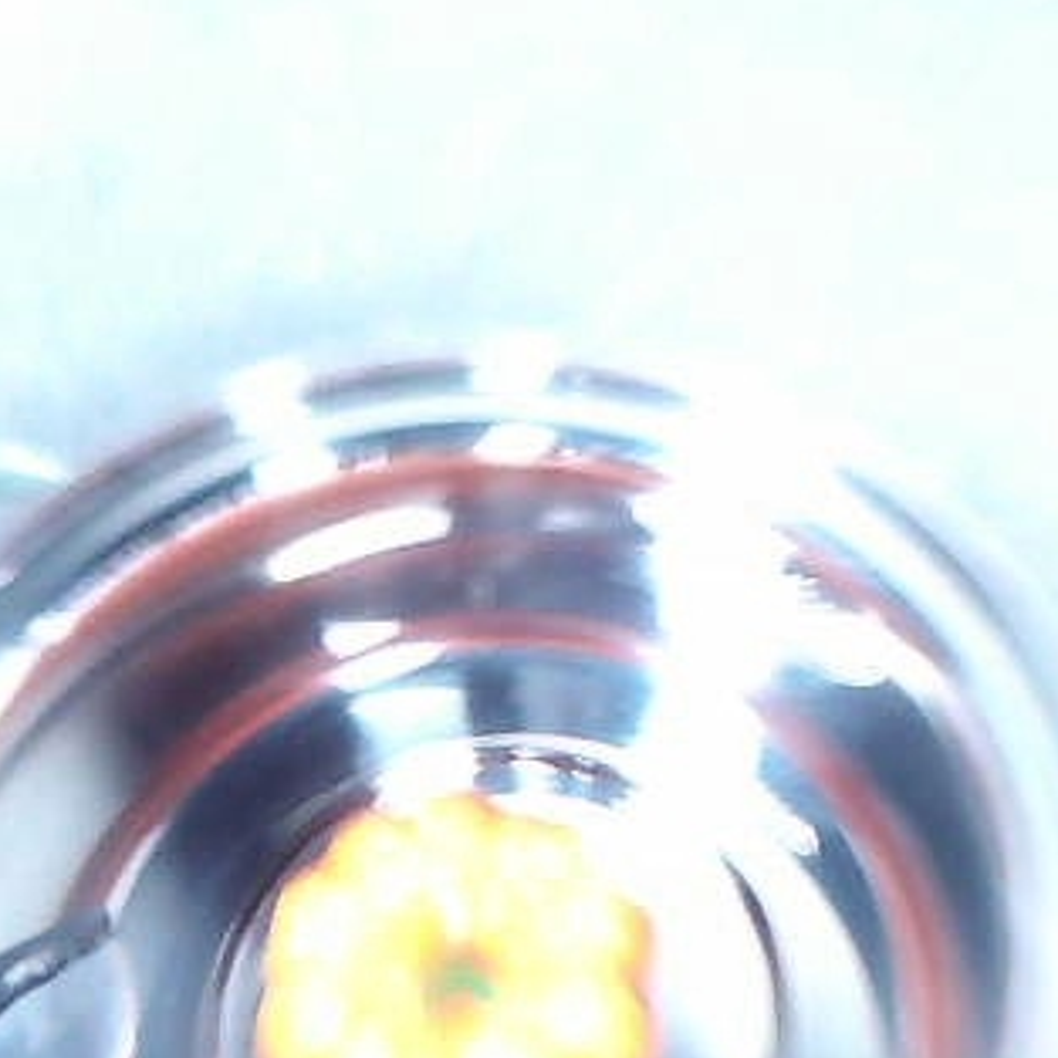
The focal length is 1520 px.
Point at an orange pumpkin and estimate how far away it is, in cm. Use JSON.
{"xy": [451, 1025], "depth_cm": 27.6}
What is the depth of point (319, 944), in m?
0.28
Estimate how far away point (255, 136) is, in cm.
50.2
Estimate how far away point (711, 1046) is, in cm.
33.8
